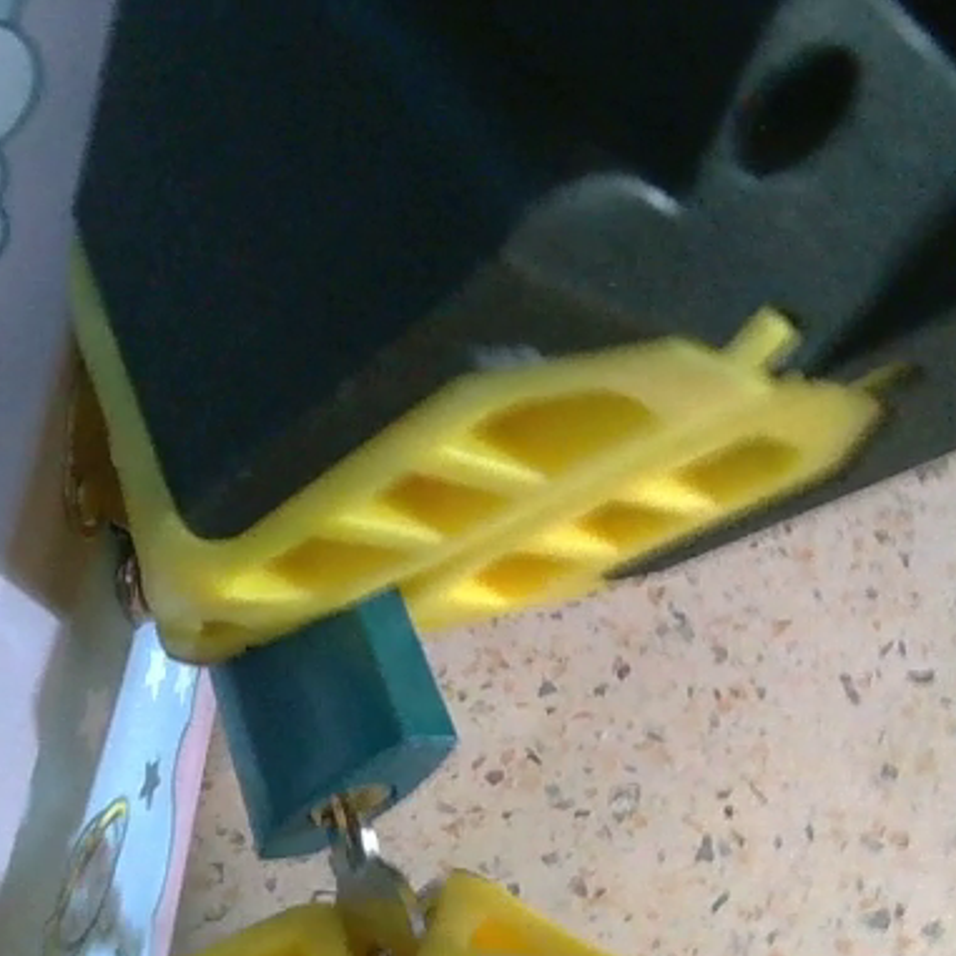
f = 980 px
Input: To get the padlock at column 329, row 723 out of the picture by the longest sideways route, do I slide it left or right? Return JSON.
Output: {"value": "right"}
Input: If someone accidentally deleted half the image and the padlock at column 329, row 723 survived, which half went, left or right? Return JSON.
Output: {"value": "right"}
